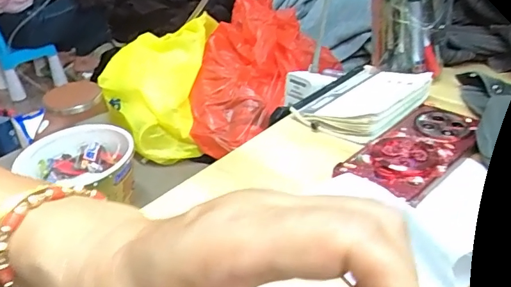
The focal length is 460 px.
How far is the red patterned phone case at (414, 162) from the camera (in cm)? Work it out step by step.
Edges: (333, 176), (478, 121)
Physical size ≈ 14.5 cm
Apparent size = √((478 − 333)² + (176 − 121)²) = 155 px
Distance = focal length × physical size / apparent size = 460 × 14.5 / 155 = 43.0 cm
